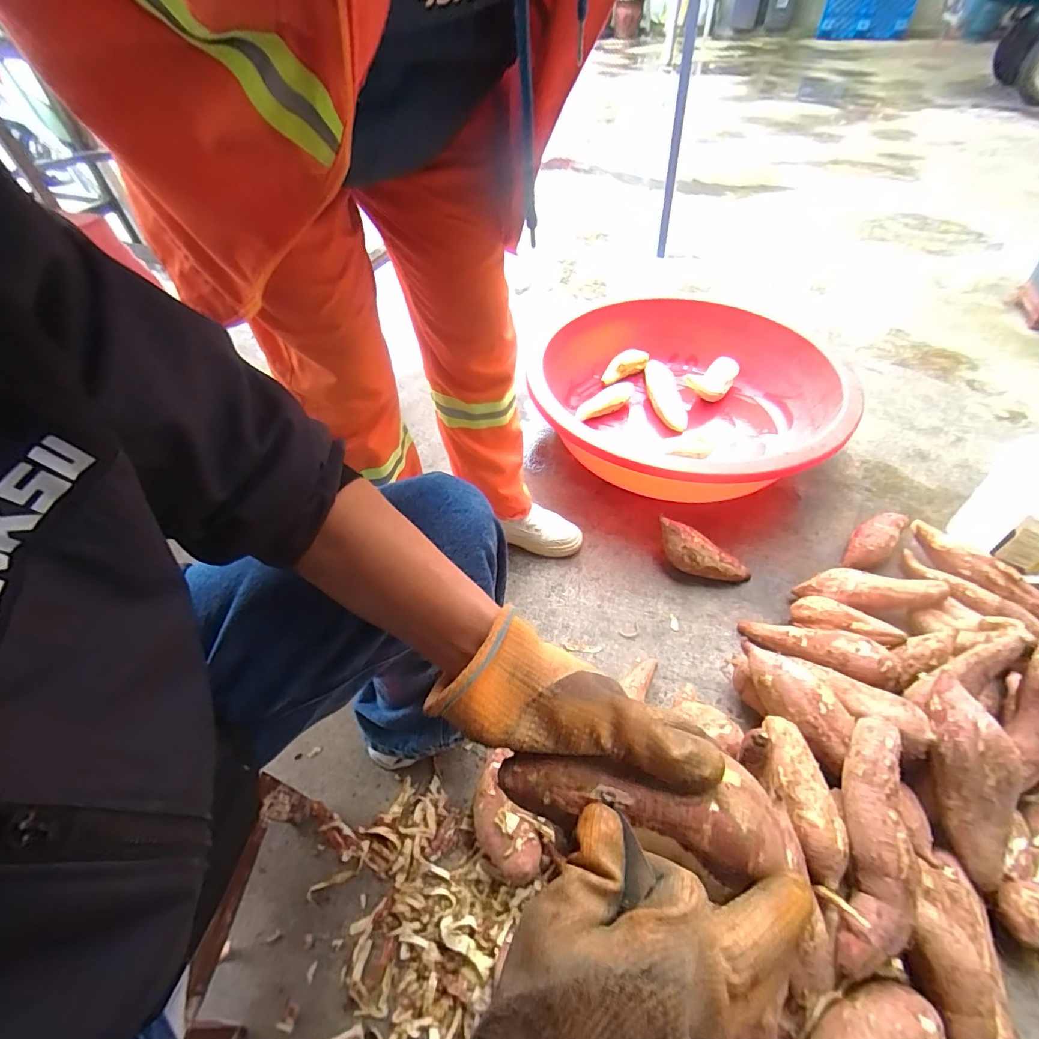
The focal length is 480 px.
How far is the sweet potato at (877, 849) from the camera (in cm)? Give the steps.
Edges: (882, 719), (875, 973)
Actual span: about 27.1 cm
Apparent span = sqrt((882 - 875)^2 + (973 - 719)^2) = 254 px
Distance from the camera = focal length * actual span / apparent span = 480 * 27.1 / 254 = 51.2 cm
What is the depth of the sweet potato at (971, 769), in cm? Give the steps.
Edges: (961, 683), (983, 892)
Actual span: about 25.4 cm
Apparent span = sqrt((983 - 961)^2 + (892 - 683)^2) = 210 px
Distance from the camera = focal length * actual span / apparent span = 480 * 25.4 / 210 = 58.1 cm
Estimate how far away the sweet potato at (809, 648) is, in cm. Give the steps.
Edges: (740, 621), (900, 677)
Actual span: about 26.0 cm
Apparent span = sqrt((900 - 740)^2 + (677 - 621)^2) = 170 px
Distance from the camera = focal length * actual span / apparent span = 480 * 26.0 / 170 = 73.4 cm
